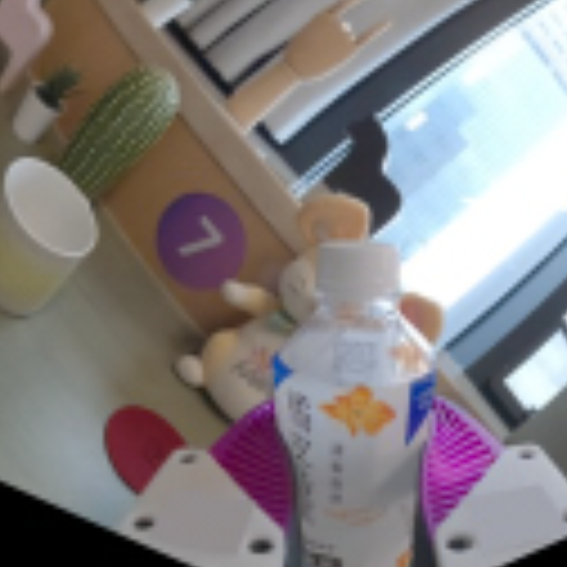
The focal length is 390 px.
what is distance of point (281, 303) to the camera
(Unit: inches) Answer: ~16.6 in
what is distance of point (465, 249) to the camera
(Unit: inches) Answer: ~42.1 in
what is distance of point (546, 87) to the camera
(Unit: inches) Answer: ~35.2 in
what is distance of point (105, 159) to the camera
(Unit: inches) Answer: ~15.0 in
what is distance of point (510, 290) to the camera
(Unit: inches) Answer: ~42.9 in
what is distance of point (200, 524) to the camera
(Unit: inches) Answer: ~3.0 in
